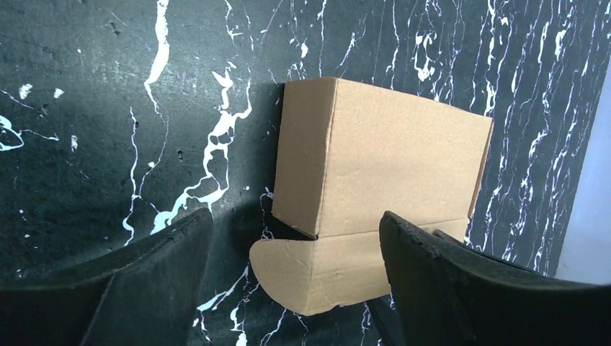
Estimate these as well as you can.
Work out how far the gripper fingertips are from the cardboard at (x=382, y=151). The cardboard is 8.2 centimeters away.
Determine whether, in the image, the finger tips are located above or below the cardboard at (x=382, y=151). The finger tips appear below the cardboard at (x=382, y=151) in the image.
